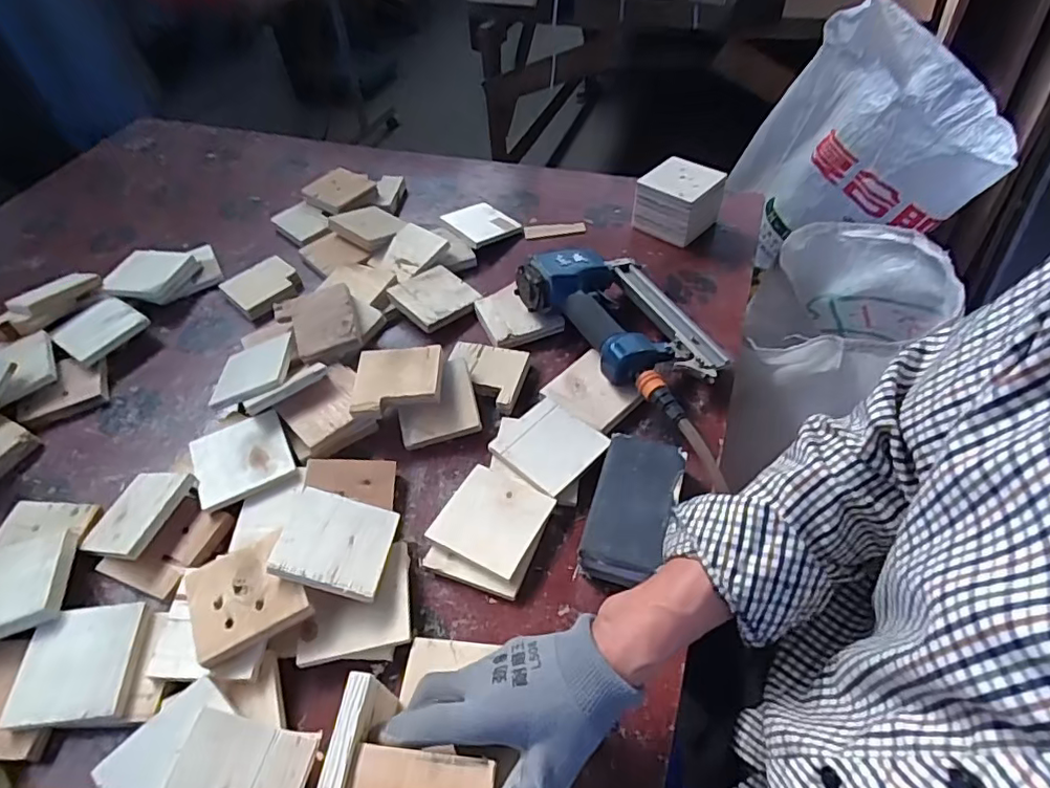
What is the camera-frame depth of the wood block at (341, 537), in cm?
51.8
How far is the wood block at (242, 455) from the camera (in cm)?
60.3
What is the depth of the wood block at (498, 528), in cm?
55.1
